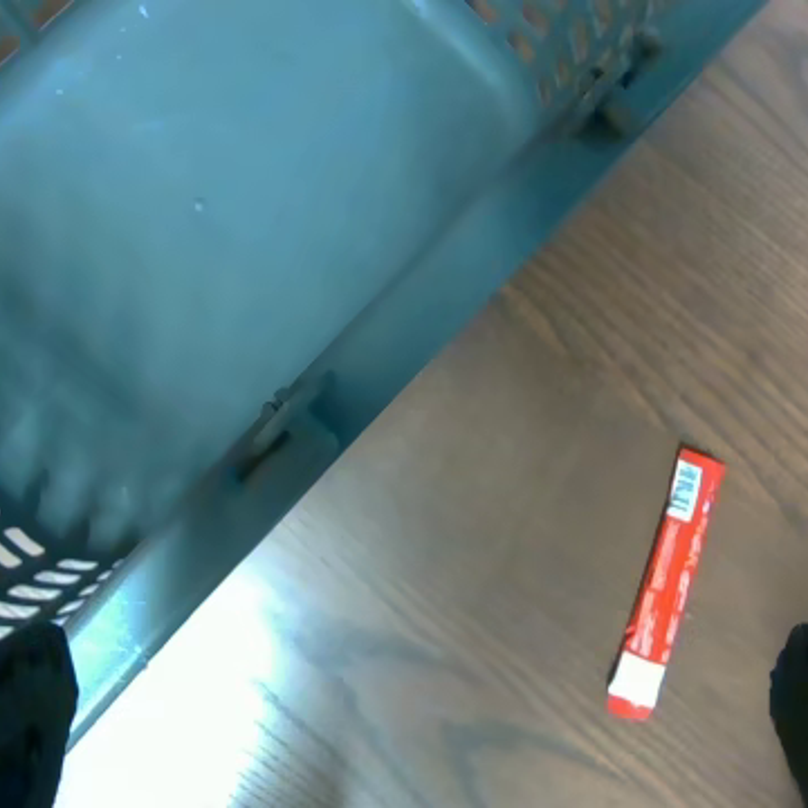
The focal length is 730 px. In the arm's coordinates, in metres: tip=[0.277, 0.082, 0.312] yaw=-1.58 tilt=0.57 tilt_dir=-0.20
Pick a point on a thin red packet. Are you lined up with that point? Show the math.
Thin red packet: at (652, 629)
Spot straight below the gripper: (349, 523)
Gap right in the image ≈ 0.177 m
Gap up in the image ≈ -0.061 m
Image right, in the arm's axes = (cos(yaw), sin(yaw)) = (cos(-1.58), sin(-1.58)) = (-0.009, -1.000)
Image up, in the arm's axes = (-sin(yaw), cos(yaw)) = (1.000, -0.009)
Move = gap right × image right + gap up × image up = 0.177 × (-0.009, -1.000) + (-0.061) × (1.000, -0.009) = (-0.063, -0.176) m
Goal = tip + move = (0.277, 0.082) + (-0.063, -0.176) = (0.214, -0.094) m
Distance to move = √((-0.063)² + (-0.176)²) = 0.187 m
Lined up (within 0.02 m)? 0.187 ≥ 0.02, so no
